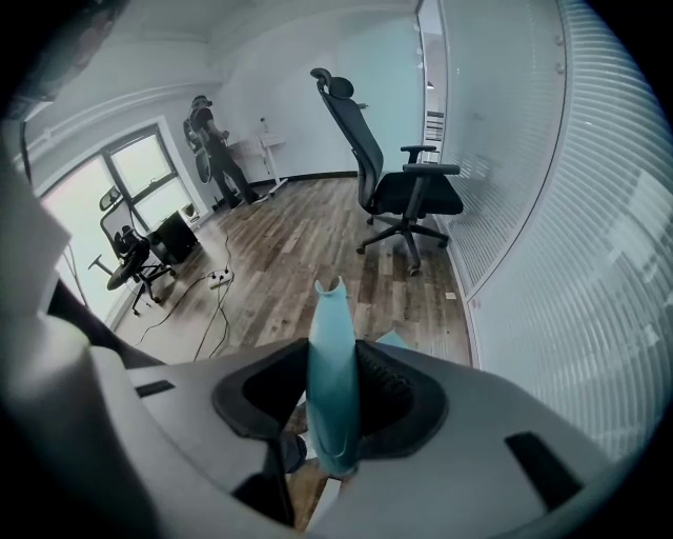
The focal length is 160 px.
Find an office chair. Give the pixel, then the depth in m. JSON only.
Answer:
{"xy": [405, 195], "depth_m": 0.751}

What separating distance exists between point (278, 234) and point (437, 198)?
1.403 metres

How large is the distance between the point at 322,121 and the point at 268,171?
1191 millimetres

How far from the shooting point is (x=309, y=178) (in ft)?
8.640

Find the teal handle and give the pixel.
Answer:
(331, 337)

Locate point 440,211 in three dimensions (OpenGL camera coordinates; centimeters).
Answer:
(53.8, 27.7, -70.8)

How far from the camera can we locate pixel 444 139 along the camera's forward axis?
1.004 meters

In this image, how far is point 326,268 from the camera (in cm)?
113.6

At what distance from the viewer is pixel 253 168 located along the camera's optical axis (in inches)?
102.66

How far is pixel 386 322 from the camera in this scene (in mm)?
795

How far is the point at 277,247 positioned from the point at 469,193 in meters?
1.549

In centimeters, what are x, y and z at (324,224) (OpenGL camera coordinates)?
(-11.9, 39.9, -154.4)

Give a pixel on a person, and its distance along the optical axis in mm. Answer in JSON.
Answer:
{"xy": [215, 148], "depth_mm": 1543}

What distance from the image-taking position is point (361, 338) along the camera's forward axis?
76.1 cm

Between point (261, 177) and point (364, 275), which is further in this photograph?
point (261, 177)

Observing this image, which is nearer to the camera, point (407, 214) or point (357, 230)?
point (407, 214)

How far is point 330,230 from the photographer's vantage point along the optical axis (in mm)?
1468

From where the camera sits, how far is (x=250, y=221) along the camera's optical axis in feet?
6.047

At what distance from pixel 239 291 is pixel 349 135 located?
1228mm

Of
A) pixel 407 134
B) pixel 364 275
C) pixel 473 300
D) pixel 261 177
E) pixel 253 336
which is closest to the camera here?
pixel 473 300
